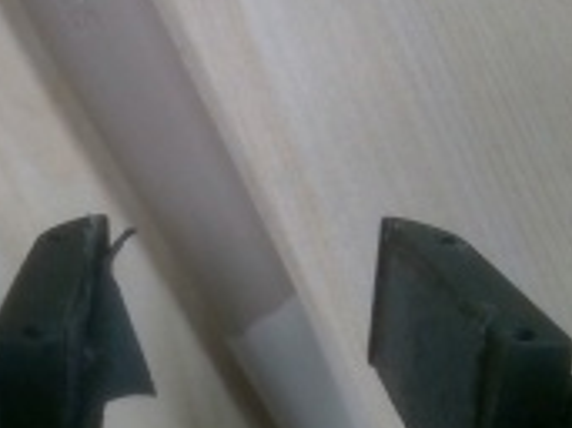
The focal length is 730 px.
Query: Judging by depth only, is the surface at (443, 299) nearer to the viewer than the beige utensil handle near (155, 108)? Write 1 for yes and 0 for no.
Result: 1
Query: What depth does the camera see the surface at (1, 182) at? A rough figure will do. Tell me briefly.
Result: Roughly 0.14 m from the viewpoint.
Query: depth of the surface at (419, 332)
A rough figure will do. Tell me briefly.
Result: Maybe 0.09 m.
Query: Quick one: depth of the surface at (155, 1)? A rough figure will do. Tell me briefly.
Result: Approximately 0.16 m.
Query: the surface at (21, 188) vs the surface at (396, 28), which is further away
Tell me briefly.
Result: the surface at (396, 28)
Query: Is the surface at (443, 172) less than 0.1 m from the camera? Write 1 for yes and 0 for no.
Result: 0
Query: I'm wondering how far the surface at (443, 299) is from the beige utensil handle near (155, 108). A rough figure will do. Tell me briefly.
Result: The distance is about 0.08 m.
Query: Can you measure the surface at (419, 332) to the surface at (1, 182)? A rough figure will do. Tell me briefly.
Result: Close to 0.09 m.
